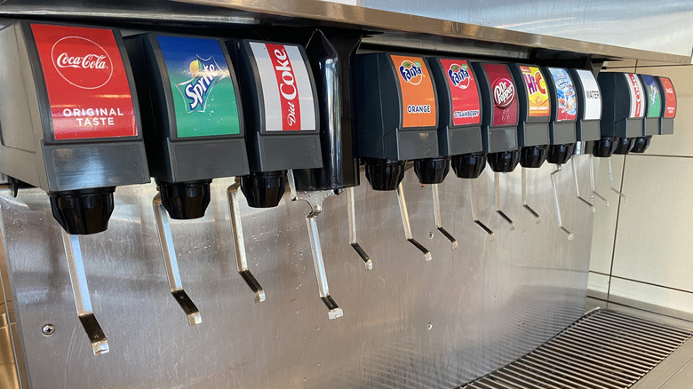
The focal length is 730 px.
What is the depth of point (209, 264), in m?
0.89
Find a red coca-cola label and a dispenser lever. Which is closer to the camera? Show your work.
Red coca-cola label: pixel (84, 83), depth ≈ 56.9 cm
Dispenser lever: pixel (315, 242), depth ≈ 85.7 cm
Depths: 56.9 < 85.7
Closer: red coca-cola label
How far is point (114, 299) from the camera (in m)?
0.82
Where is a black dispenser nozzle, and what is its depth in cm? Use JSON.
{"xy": [83, 210], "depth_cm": 60.1}
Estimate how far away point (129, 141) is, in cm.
58.7
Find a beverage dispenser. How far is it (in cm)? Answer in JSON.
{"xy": [187, 132], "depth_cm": 61.7}
